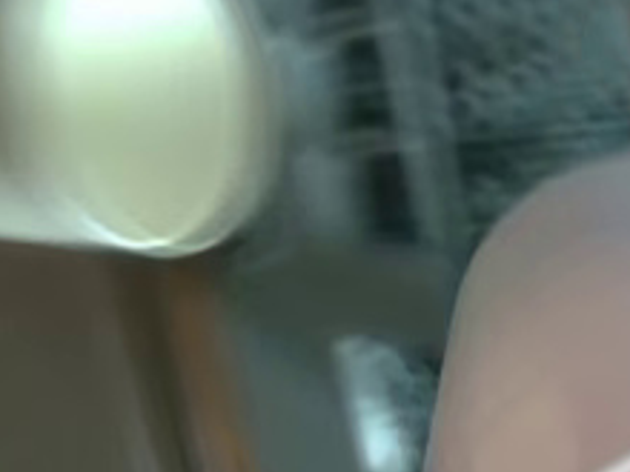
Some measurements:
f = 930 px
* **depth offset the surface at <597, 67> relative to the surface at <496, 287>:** 58.7 cm.
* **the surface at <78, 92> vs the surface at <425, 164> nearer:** The surface at <78, 92>.
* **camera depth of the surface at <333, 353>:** 33.8 cm.
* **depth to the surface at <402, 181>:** 30.5 cm.
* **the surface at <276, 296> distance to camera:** 34.1 cm.
